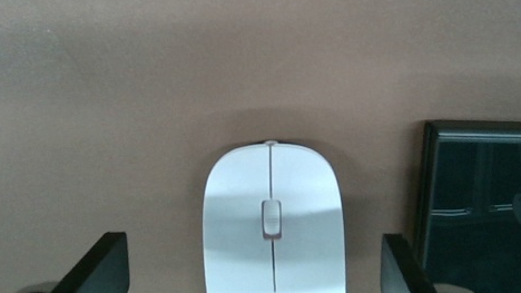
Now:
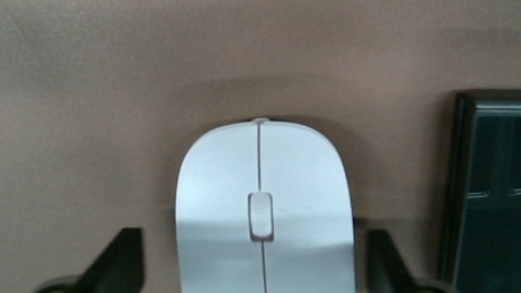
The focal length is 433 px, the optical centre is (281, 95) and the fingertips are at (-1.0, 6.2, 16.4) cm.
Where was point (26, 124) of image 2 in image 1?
[68, 136]
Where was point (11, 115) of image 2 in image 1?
[53, 127]
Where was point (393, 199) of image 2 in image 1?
[374, 209]
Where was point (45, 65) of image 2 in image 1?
[86, 84]
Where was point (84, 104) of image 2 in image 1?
[122, 123]
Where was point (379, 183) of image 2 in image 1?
[363, 194]
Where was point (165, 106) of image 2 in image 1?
[192, 130]
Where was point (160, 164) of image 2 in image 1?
[187, 177]
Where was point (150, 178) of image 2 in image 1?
[179, 188]
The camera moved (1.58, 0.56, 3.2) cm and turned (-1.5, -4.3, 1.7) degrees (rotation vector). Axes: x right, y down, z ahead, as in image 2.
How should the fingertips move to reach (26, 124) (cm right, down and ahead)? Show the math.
Same point in image 1: (68, 136)
Lens distortion: small
With the camera's turn undone = (68, 136) rotated by (1.5, 4.3, -1.7) degrees = (108, 129)
Parallax in x = 108 - 26 = 82 px
Pixels from centre = 108 - 281 = -173 px
Depth = (focal length * move right - pixels from centre * move ahead) / parallax = (433 * 1.58 - (-173) * 3.2) / 82 = (684.14 - (-553.6)) / 82 = 1237.74 / 82 = 15.1 cm
Right of the camera = (x - centre x) * depth / focal length = (26 - 281) * 15.1 / 433 = -8.9 cm
Down from the camera = (y - centre y) * depth / focal length = (124 - 95) * 15.1 / 433 = 1.0 cm
Offset = (right, down, depth) - fingertips = (-8.9, 1.0, 15.1) - (-1.0, 6.2, 16.4) = (-7.9, -5.2, -1.3) cm
Between the fingers? no
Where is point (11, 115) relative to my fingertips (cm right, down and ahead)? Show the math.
Same point in image 1: (53, 127)
Lens distortion: small
With the camera's turn undone = (53, 127) rotated by (1.5, 4.3, -1.7) degrees = (94, 121)
Parallax in x = 94 - 11 = 83 px
Pixels from centre = 94 - 281 = -187 px
Depth = (focal length * move right - pixels from centre * move ahead) / parallax = (433 * 1.58 - (-187) * 3.2) / 83 = (684.14 - (-598.4)) / 83 = 1282.54 / 83 = 15.5 cm
Right of the camera = (x - centre x) * depth / focal length = (11 - 281) * 15.5 / 433 = -9.7 cm
Down from the camera = (y - centre y) * depth / focal length = (115 - 95) * 15.5 / 433 = 0.7 cm
Offset = (right, down, depth) - fingertips = (-9.7, 0.7, 15.5) - (-1.0, 6.2, 16.4) = (-8.7, -5.5, -0.9) cm
Between the fingers? no
